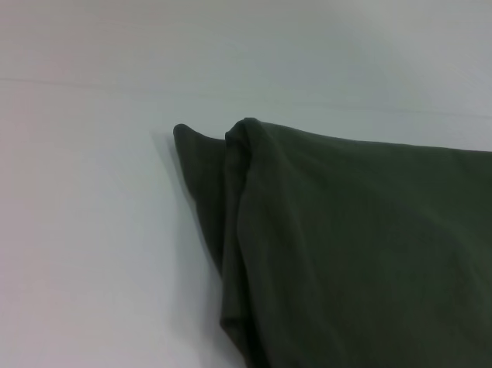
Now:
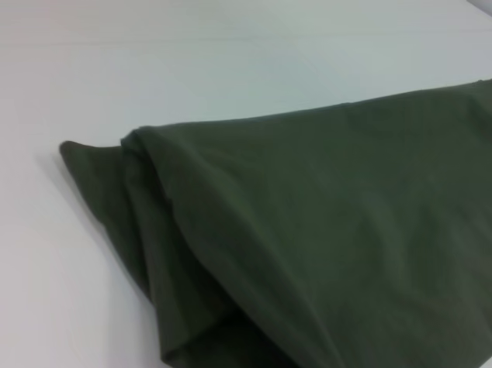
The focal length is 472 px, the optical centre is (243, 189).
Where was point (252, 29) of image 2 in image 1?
[407, 99]
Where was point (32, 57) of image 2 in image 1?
[193, 106]
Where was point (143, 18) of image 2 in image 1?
[297, 75]
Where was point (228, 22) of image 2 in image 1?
[382, 89]
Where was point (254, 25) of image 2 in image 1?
[408, 95]
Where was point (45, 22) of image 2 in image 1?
[206, 71]
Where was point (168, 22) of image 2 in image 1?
[322, 83]
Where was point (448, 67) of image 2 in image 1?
out of view
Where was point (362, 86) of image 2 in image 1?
out of view
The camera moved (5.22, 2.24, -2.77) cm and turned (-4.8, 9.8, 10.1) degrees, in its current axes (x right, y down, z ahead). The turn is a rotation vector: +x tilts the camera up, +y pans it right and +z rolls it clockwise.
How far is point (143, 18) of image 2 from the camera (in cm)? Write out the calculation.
In image 1: (297, 75)
Lens distortion: small
Without the rotation = (297, 75) rotated by (4.8, -9.8, -10.1) degrees = (192, 32)
Disparity in x = 192 - 143 = 49 px
Pixels from centre = 192 - 243 = -51 px
Depth = (focal length * move right - pixels from centre * move ahead) / disparity = (472 * 5.22 - (-51) * (-2.77)) / 49 = (2463.84 - 141.27) / 49 = 2322.57 / 49 = 47.4 cm
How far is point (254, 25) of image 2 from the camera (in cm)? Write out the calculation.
In image 1: (408, 95)
Lens distortion: small
Without the rotation = (408, 95) rotated by (4.8, -9.8, -10.1) degrees = (303, 38)
Disparity in x = 303 - 254 = 49 px
Pixels from centre = 303 - 243 = 60 px
Depth = (focal length * move right - pixels from centre * move ahead) / disparity = (472 * 5.22 - 60 * (-2.77)) / 49 = (2463.84 - (-166.2)) / 49 = 2630.04 / 49 = 53.7 cm
